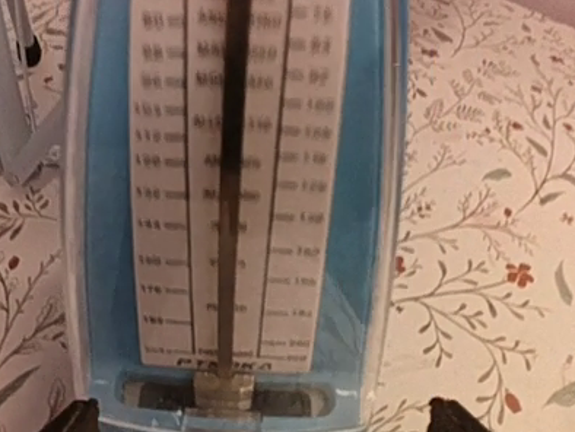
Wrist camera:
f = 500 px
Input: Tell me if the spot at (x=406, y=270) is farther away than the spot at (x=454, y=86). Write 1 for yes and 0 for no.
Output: 0
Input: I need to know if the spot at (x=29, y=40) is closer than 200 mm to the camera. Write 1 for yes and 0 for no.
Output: 0
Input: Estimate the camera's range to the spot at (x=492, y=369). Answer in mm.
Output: 209 mm
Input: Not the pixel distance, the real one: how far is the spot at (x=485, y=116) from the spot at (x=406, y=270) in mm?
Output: 180 mm
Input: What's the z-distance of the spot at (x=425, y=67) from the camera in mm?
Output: 403 mm
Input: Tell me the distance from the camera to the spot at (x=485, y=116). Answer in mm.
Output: 360 mm
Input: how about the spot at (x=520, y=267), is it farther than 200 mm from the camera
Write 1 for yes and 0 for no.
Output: 1
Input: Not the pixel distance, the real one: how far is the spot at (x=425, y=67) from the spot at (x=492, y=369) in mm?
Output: 277 mm
